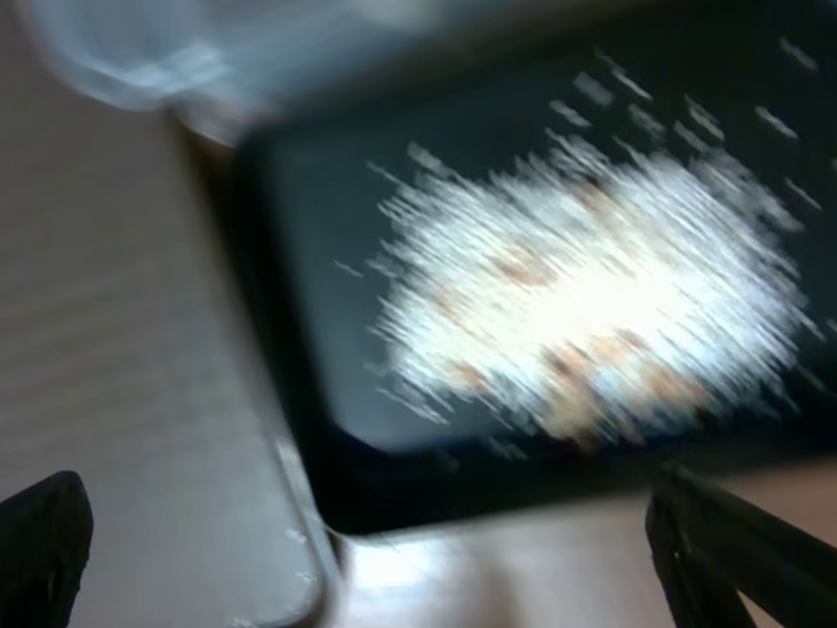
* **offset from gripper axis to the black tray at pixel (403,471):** right by 2.2cm, then down by 12.2cm
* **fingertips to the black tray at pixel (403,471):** 19.9cm
